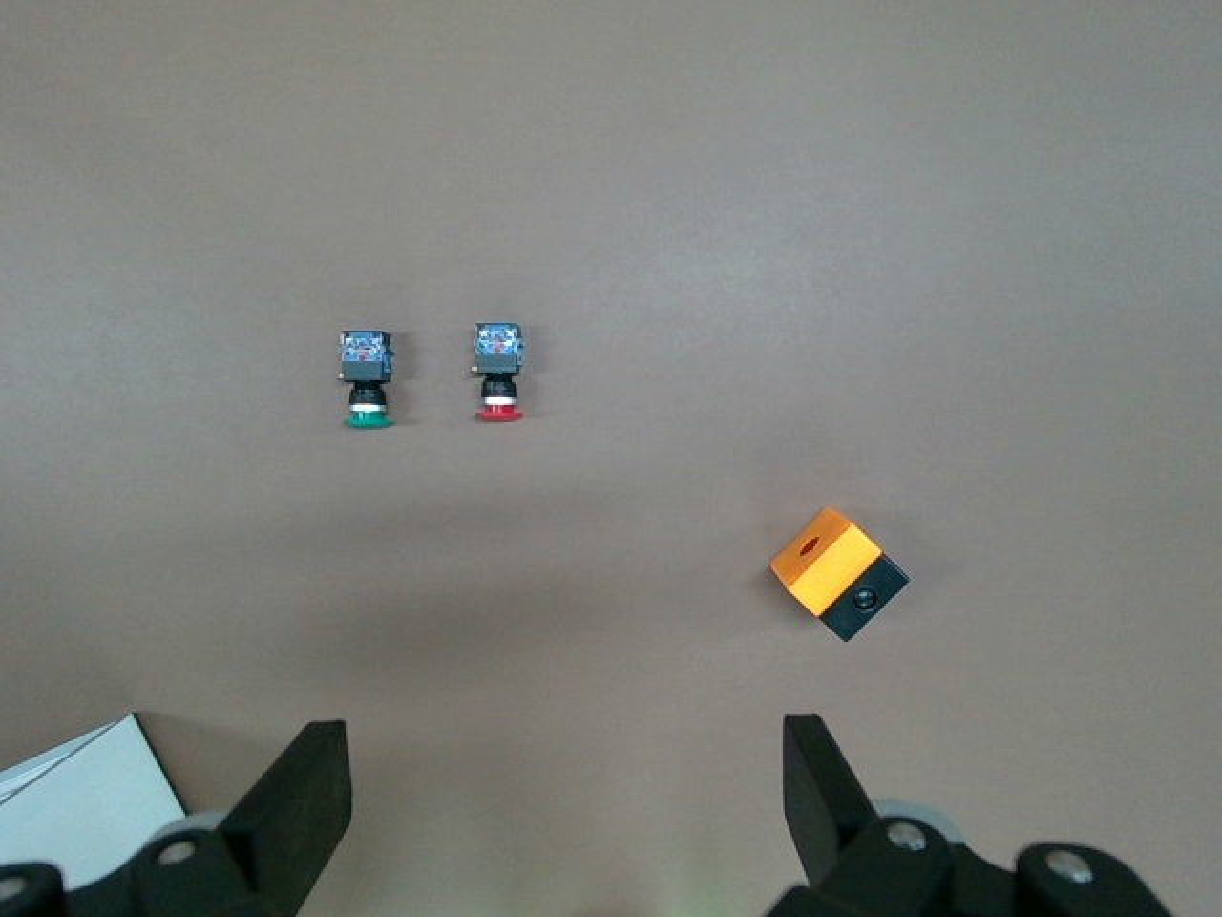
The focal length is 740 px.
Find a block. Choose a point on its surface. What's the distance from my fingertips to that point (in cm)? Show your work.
Where the fingertips would meet: at (567, 730), depth ≈ 16.4 cm
Block: at (842, 577), depth ≈ 57.0 cm
Ahead = object depth − fingertip depth = 57.0 − 16.4 = 40.6 cm
Right of the fingertips ≈ 18.6 cm
Down from the fingertips ≈ 3.0 cm
Total distance = √(ahead² + right² + down²) = √(40.6² + 18.6² + 3.0²) = 44.8 cm
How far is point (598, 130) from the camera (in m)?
0.60
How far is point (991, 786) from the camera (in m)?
0.68
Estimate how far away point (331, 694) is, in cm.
67.3
